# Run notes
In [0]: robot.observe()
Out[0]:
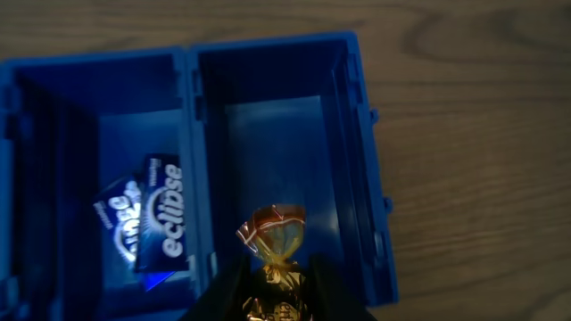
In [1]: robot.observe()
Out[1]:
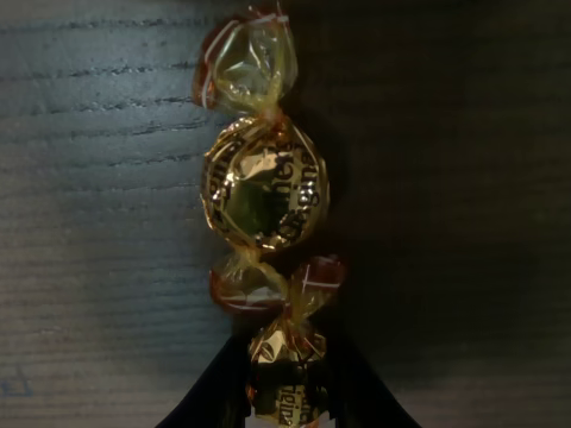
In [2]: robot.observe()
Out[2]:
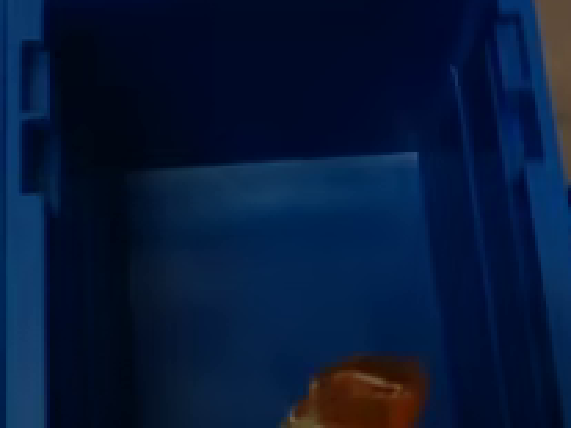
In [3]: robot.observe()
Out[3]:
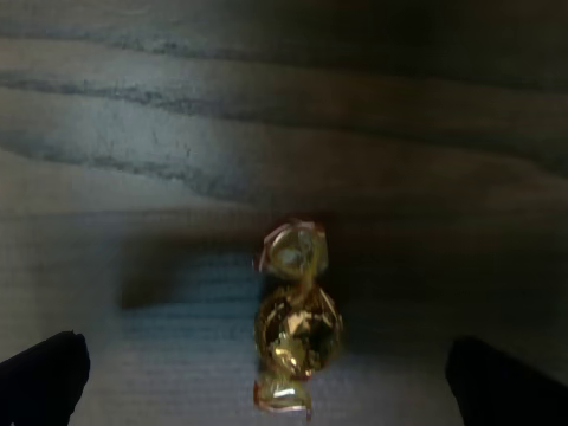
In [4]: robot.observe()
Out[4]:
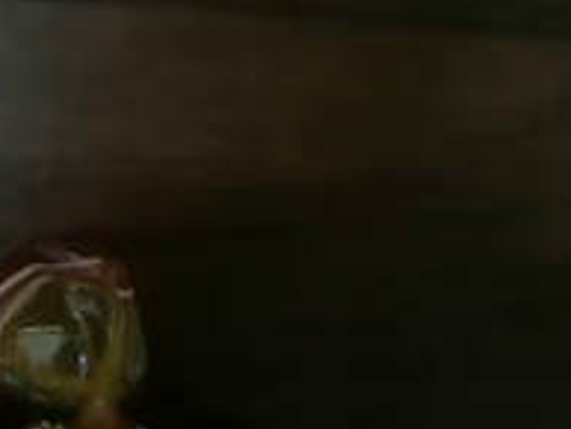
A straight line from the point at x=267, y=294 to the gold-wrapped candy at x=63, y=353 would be 0.8 inches long.
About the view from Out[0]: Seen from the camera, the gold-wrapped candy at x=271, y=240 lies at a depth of 3.3 inches.
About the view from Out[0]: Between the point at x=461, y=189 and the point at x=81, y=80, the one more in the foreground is the point at x=81, y=80.
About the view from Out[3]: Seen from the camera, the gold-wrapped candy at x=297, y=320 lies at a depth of 3.8 inches.
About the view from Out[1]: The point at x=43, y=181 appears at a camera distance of 3.1 inches.
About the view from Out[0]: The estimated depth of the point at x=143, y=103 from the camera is 8.6 inches.
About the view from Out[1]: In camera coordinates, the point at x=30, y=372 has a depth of 3.9 inches.
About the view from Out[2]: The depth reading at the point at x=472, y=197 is 7.7 inches.
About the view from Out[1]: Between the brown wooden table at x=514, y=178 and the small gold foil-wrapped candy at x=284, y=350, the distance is 2.3 inches.
